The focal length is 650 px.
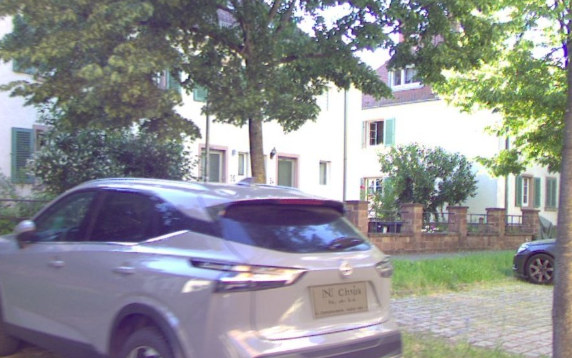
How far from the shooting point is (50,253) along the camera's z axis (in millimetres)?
4835

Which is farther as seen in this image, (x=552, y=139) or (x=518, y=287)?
(x=552, y=139)

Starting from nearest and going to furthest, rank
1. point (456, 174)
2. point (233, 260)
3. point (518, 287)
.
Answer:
point (233, 260) → point (518, 287) → point (456, 174)

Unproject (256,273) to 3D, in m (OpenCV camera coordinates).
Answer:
(-0.17, 0.50, 3.60)

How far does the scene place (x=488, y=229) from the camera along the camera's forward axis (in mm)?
26319

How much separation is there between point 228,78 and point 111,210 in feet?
17.8

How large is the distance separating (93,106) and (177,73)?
1438 mm

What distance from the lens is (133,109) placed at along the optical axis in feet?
28.1

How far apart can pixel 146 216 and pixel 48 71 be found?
6332mm

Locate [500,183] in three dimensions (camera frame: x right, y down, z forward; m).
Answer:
(9.02, 0.25, 29.37)

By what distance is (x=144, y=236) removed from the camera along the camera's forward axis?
4.23 meters

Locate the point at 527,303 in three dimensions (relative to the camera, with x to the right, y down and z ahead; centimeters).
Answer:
(377, 190, 1082)

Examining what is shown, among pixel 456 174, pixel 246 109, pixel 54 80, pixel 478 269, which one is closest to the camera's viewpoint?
pixel 54 80

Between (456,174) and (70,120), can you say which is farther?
(456,174)

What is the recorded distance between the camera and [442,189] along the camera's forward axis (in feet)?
91.7

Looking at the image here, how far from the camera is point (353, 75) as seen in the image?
13.5 metres

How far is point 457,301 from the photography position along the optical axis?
10686mm

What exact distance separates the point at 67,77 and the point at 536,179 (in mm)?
26815

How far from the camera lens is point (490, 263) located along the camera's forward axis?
16.0m

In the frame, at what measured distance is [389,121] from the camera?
33112 mm

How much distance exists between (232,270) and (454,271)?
10.5 meters

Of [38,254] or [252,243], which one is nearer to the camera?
[252,243]

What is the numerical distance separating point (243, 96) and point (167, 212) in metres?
5.10
